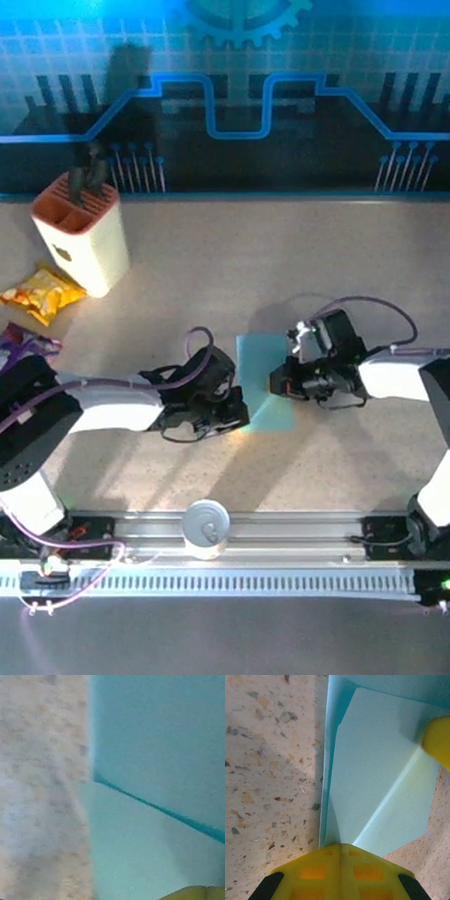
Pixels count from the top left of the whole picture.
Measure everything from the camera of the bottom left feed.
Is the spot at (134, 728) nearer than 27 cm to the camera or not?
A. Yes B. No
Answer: A
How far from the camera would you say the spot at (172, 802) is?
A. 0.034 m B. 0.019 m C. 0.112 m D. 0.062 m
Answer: C
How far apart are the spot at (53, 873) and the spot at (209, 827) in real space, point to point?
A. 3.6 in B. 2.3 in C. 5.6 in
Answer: A
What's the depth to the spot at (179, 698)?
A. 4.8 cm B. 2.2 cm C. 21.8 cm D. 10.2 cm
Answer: D
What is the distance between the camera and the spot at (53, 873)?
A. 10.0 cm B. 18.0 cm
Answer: B
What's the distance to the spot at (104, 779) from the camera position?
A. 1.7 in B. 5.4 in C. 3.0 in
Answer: B
